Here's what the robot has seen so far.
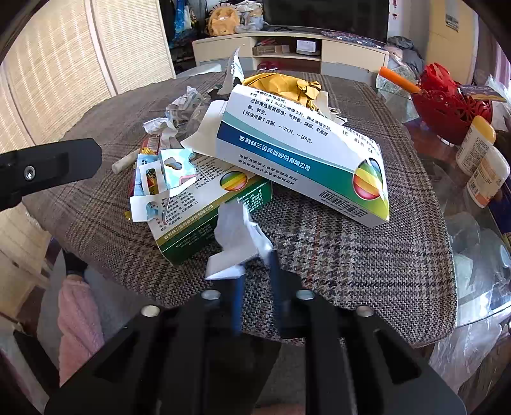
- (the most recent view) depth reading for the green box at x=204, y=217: 12.9 cm
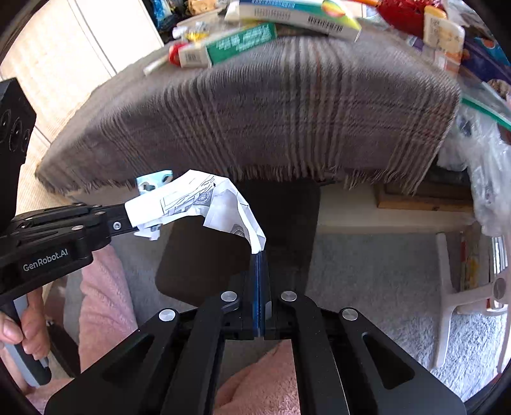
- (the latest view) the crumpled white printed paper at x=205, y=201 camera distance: 12.3 cm
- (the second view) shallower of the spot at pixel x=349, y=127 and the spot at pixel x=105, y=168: The spot at pixel x=349, y=127
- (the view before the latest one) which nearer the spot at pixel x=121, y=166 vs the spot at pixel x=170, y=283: The spot at pixel x=170, y=283
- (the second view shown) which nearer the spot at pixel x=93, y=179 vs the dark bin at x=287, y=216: The dark bin at x=287, y=216
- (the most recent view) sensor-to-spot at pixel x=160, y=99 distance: 15.1 cm
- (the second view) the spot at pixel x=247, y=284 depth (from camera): 8.6 cm
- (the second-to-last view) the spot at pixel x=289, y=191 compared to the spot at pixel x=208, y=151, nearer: The spot at pixel x=208, y=151
